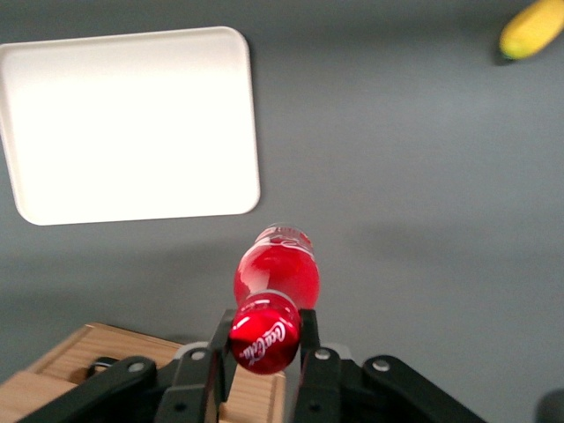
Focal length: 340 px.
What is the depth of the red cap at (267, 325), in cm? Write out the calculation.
True span ≈ 3.0 cm
Opposite edges: (255, 371), (277, 292)
Span in the image = √((277 - 255)² + (371 - 292)²) = 82 px
Depth = focal length × true span / span in the image = 340 × 3.0 / 82 = 12.4 cm
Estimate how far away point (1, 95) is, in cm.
50.1
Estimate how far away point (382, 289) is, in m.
0.54
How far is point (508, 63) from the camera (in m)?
0.48
